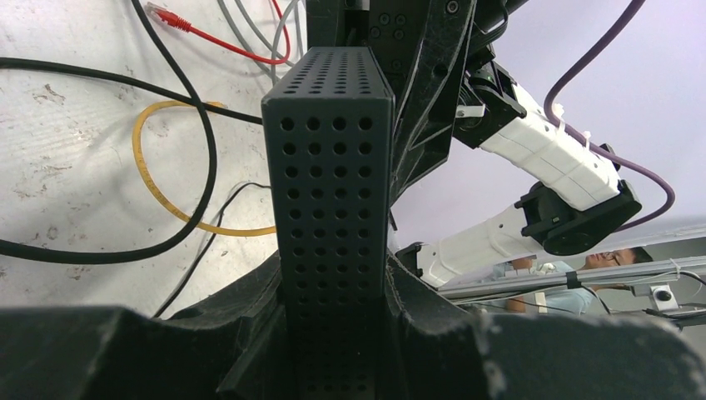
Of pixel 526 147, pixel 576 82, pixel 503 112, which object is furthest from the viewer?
pixel 576 82

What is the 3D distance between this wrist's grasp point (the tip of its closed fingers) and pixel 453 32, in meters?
0.132

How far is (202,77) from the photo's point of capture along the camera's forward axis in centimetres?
42.8

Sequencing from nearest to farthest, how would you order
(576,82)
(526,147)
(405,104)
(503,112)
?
(405,104) → (503,112) → (526,147) → (576,82)

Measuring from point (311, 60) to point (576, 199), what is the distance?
0.415m

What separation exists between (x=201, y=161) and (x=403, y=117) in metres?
0.278

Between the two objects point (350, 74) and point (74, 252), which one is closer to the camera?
point (350, 74)

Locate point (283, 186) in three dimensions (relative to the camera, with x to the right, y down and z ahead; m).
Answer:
(-0.015, -0.004, 0.080)

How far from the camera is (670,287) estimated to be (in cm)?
79.1

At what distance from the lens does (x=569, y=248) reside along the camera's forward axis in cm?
45.9

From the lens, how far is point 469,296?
0.956 metres

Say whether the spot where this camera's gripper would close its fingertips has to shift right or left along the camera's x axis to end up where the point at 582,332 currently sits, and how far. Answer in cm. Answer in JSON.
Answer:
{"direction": "right", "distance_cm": 2.7}

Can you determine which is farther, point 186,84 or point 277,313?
point 186,84

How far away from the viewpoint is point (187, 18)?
1.397ft

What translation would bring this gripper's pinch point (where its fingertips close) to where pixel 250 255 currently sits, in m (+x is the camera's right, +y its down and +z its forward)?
(-0.118, 0.045, 0.291)

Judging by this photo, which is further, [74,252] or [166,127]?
[166,127]

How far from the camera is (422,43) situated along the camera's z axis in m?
0.196

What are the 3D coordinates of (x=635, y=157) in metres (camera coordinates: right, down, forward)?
(0.642, -0.107, 0.802)

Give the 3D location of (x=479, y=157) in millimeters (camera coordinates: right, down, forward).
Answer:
(294, -107, 824)

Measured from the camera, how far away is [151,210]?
330 millimetres

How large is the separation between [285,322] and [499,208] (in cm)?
87.9

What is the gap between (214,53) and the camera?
0.456m

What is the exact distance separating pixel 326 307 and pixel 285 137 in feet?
0.140

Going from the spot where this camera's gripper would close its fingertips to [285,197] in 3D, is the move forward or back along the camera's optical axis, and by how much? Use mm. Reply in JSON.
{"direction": "back", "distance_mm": 68}

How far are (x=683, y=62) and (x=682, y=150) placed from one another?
0.195 metres

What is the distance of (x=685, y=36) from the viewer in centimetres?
67.3

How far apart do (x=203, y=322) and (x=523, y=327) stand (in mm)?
30
